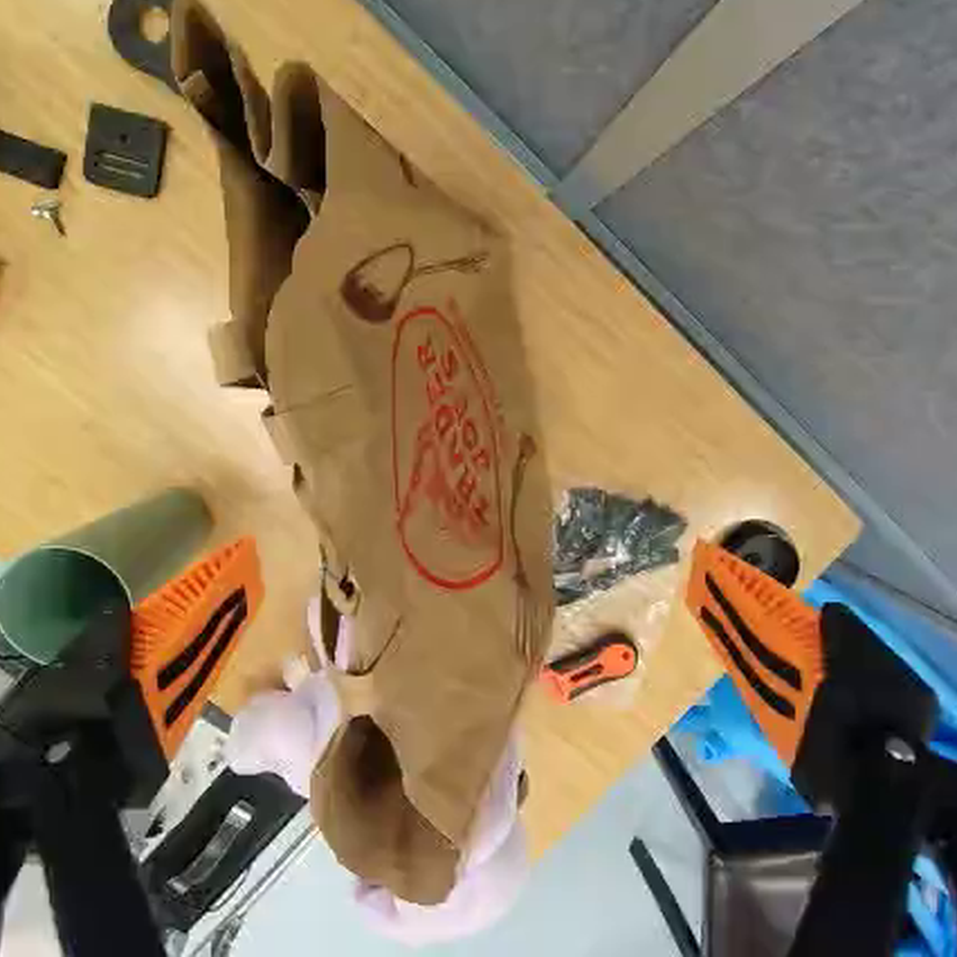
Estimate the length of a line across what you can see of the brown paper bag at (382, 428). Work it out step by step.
Physical size ≈ 33.2 cm
Edge pixels: (325, 86), (456, 866)
Apparent size = √((456 - 325)² + (866 - 86)²) = 791 px
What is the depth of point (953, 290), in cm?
29.3
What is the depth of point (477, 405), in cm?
41.7
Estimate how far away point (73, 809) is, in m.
0.094
